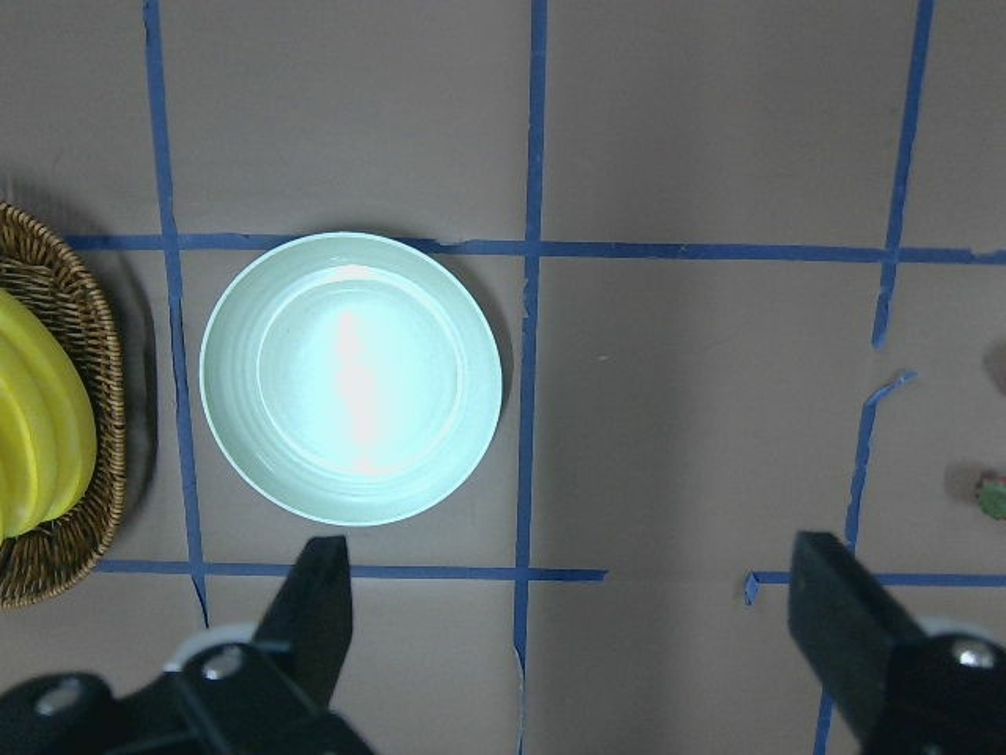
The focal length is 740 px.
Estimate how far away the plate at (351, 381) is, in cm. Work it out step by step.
True span ~ 19.6 cm
Opposite edges: (200, 379), (500, 379)
Apparent span = 500 - 200 = 300 px
Depth = focal length * true span / apparent span = 740 * 19.6 / 300 = 48.3 cm
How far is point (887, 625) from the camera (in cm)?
11.0
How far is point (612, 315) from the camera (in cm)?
49.5
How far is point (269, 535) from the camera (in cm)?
53.0
